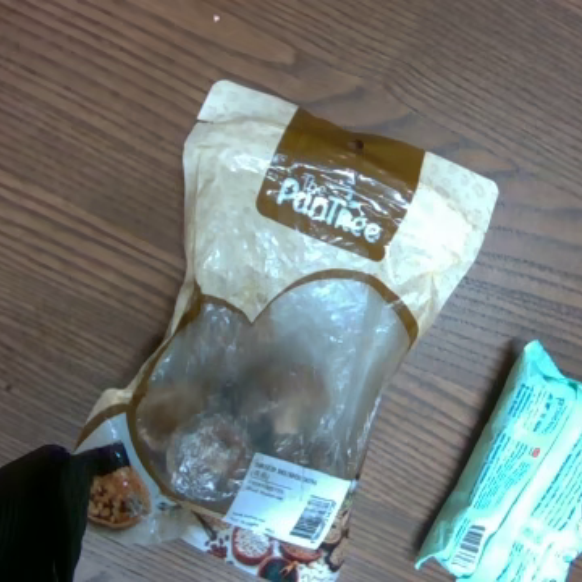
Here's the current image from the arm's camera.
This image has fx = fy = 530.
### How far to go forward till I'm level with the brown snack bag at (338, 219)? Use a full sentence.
The forward offset of the brown snack bag at (338, 219) from the gripper's fingertips along the tool axis is 17.1 centimeters.

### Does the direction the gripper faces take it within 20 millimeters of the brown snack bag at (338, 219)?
Yes

